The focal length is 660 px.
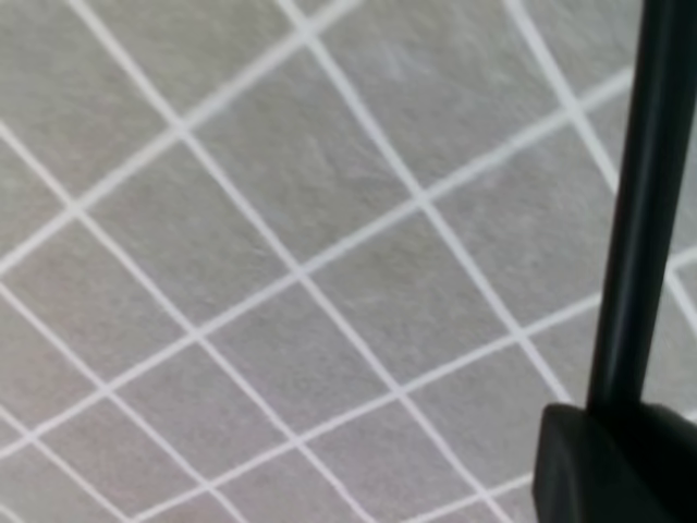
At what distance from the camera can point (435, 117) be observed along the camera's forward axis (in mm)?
155

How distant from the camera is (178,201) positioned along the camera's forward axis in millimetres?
174

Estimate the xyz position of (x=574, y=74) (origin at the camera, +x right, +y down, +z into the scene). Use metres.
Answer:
(0.052, -0.045, 0.146)

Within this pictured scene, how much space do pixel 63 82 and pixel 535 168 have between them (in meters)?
0.115

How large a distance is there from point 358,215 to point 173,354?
0.240 feet

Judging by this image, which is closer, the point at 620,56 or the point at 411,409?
the point at 620,56

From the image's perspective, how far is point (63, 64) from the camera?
0.523ft

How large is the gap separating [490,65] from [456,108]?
0.012 meters

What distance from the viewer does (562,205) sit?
0.160 m

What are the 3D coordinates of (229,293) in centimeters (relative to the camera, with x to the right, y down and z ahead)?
(-3.0, 0.4, 18.7)

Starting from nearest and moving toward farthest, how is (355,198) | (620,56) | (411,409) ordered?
(620,56), (355,198), (411,409)

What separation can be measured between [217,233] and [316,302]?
0.033 m

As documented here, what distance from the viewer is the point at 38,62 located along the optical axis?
160mm

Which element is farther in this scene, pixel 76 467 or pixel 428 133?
pixel 76 467

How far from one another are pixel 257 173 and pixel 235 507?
121 mm

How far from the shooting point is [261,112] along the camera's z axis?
16.0cm

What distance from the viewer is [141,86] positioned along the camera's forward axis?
0.525 ft

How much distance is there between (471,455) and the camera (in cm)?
20.4

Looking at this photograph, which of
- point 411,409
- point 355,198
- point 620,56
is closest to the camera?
point 620,56

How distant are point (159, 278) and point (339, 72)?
0.252ft

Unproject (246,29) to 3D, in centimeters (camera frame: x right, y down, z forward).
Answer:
(-2.0, -5.7, 15.1)

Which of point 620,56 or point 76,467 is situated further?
point 76,467

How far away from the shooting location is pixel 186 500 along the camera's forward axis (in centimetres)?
22.9
